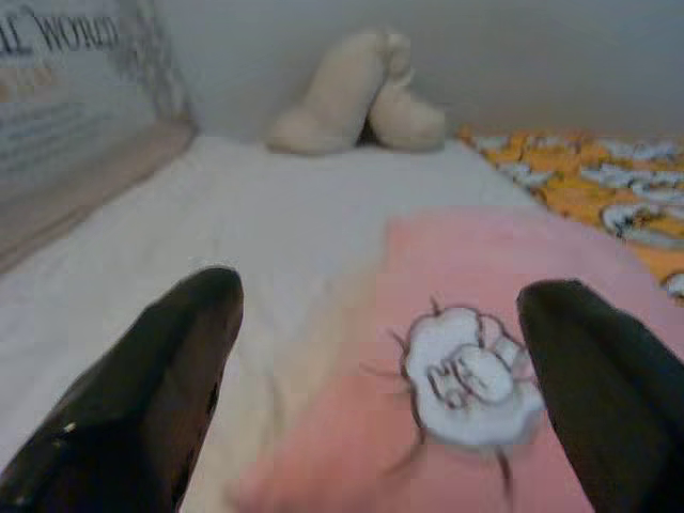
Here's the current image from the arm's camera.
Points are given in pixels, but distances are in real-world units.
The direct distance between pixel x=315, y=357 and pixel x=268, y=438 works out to 3.9 in.
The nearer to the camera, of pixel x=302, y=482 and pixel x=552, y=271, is pixel x=302, y=482.
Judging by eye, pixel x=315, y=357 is 16.5 in from the camera.
